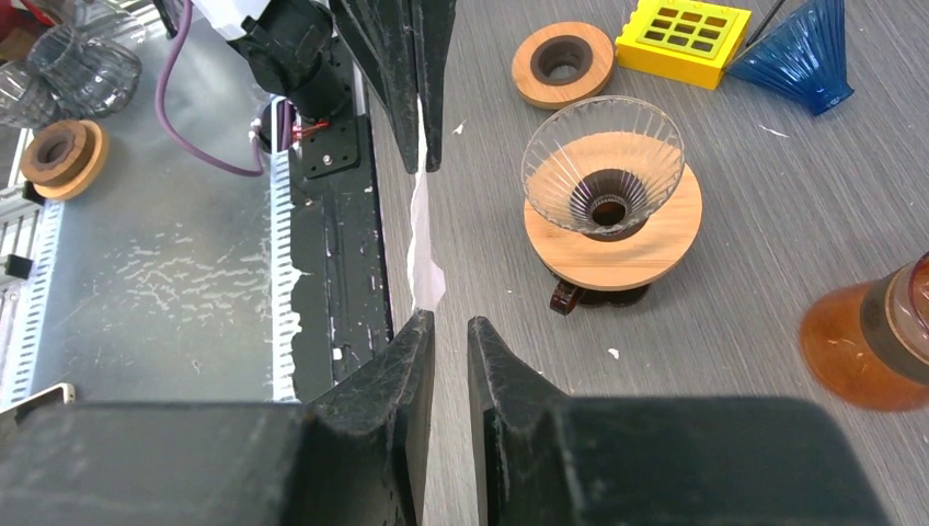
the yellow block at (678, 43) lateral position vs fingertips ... 20.7 centimeters right
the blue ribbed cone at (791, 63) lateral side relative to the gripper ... right
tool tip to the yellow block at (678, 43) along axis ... 35.4 centimeters
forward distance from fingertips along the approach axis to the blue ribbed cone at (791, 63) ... 28.2 centimeters
